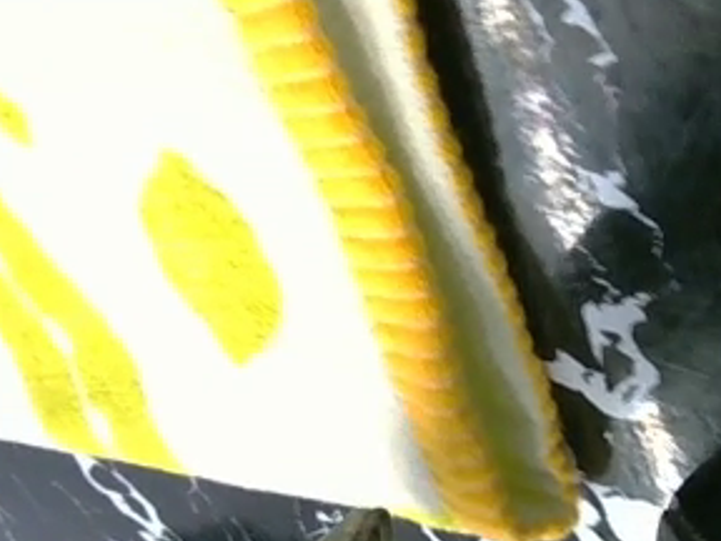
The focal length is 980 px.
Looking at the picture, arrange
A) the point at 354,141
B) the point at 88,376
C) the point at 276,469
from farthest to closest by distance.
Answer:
the point at 88,376 > the point at 276,469 > the point at 354,141

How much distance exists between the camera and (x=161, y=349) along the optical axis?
0.633ft

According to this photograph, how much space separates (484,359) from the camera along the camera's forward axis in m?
0.14

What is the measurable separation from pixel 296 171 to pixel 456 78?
0.03 metres

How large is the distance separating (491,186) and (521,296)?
17 mm

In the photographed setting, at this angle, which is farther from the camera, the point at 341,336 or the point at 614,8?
the point at 341,336

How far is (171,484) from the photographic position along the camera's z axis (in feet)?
0.82

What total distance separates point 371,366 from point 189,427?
0.07 meters

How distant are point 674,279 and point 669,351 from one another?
0.01 metres

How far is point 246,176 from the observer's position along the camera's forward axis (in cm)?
14.5

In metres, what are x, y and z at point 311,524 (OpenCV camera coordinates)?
(-0.011, 0.056, 0.217)

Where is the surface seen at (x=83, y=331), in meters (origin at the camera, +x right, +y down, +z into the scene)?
(-0.055, 0.013, 0.210)

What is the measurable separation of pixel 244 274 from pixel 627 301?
0.06m

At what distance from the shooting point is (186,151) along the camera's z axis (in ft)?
0.49

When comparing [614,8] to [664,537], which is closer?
[614,8]

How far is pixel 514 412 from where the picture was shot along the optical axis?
137 mm

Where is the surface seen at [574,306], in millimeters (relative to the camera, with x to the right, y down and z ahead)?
(28, 5, 127)

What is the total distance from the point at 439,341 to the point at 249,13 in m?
0.05

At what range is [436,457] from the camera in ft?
0.48

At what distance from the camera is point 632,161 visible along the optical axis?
10.9cm

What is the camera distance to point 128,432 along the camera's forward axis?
0.22 m

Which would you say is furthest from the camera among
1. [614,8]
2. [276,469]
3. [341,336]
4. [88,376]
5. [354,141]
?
[88,376]

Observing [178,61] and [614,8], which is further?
[178,61]
